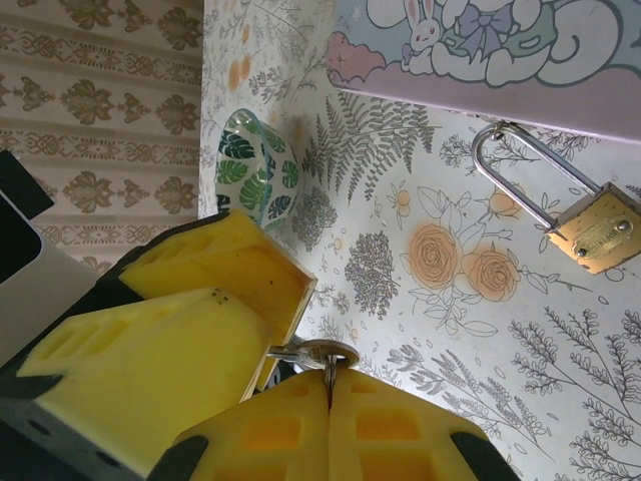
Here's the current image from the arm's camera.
### Distance from camera: which is greater, point 530,283 or point 608,211?
point 530,283

### How far does the camera sit from point 28,210? Give it in centimeters.
approx. 13.2 cm

### Please give distance of point 608,211 from point 494,69. Give it in centimeters.
approx. 7.0 cm

### Does the camera see point 196,393 from a shorter distance than point 494,69? Yes or no?
yes

### What's the depth of point 98,226 in this frame? Give it in centimeters.
approx. 64.8 cm

### distance camera point 232,217
Give it in centimeters.
approx. 11.0 cm

